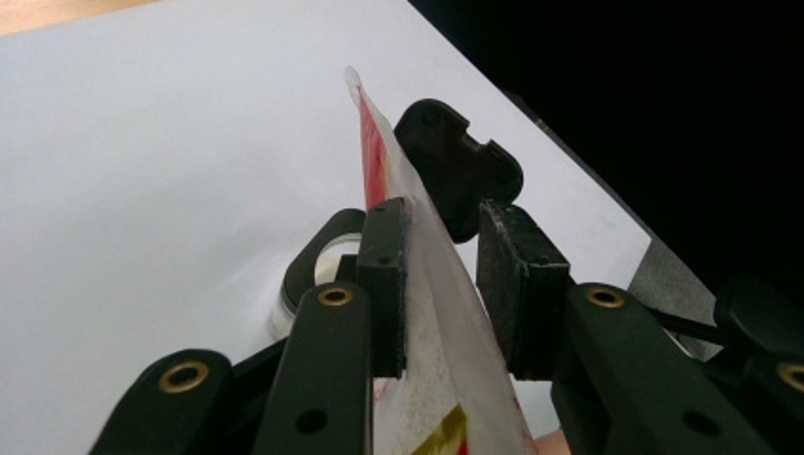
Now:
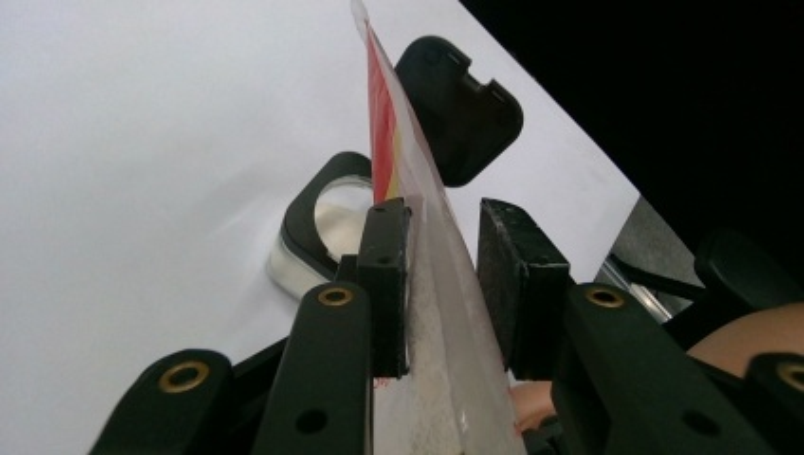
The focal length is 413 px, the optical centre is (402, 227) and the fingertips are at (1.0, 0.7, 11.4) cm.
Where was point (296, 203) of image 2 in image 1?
[297, 263]
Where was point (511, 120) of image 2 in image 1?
[511, 179]
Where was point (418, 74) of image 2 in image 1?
[416, 135]
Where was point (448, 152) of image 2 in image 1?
[449, 209]
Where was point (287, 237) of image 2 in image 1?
[287, 298]
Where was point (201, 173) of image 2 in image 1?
[206, 229]
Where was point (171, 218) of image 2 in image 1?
[175, 275]
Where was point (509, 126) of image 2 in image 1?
[509, 185]
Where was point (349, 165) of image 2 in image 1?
[351, 223]
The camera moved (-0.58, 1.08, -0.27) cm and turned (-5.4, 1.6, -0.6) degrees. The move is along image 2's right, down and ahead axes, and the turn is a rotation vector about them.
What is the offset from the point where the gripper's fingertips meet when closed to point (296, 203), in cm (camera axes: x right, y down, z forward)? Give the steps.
Same point in image 1: (297, 263)
Lens distortion: small
Corrected for the turn = (297, 263) rotated by (5.4, -1.6, 0.6) degrees = (285, 223)
Disparity in y = 223 − 203 = 20 px
Pixels from centre = 223 − 227 = -4 px
Depth = (focal length × move down − pixels from centre × move ahead) ÷ disparity = (413 × 1.08 − (-4) × (-0.27)) ÷ 20 = (446.04 − 1.08) ÷ 20 = 444.96 ÷ 20 = 22.2 cm
Right of the camera = (x − centre x) × depth ÷ focal length = (296 − 402) × 22.2 ÷ 413 = -5.7 cm
Down from the camera = (y − centre y) × depth ÷ focal length = (203 − 227) × 22.2 ÷ 413 = -1.3 cm
From the fingertips = (right, down, depth) − fingertips = (-5.7, -1.3, 22.2) − (1.0, 0.7, 11.4) = (-6.7, -2.0, 10.8) cm
Would the fingertips close on that exact spot? no
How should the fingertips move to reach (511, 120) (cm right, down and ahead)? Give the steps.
Same point in image 1: (511, 179)
Lens distortion: small
Corrected for the turn = (511, 179) rotated by (5.4, -1.6, 0.6) degrees = (501, 141)
Disparity in y = 141 − 120 = 21 px
Pixels from centre = 141 − 227 = -86 px
Depth = (focal length × move down − pixels from centre × move ahead) ÷ disparity = (413 × 1.08 − (-86) × (-0.27)) ÷ 21 = (446.04 − 23.22) ÷ 21 = 422.82 ÷ 21 = 20.1 cm
Right of the camera = (x − centre x) × depth ÷ focal length = (511 − 402) × 20.1 ÷ 413 = 5.3 cm
Down from the camera = (y − centre y) × depth ÷ focal length = (120 − 227) × 20.1 ÷ 413 = -5.2 cm
From the fingertips = (right, down, depth) − fingertips = (5.3, -5.2, 20.1) − (1.0, 0.7, 11.4) = (4.3, -5.9, 8.7) cm
Would the fingertips close on that exact spot? no
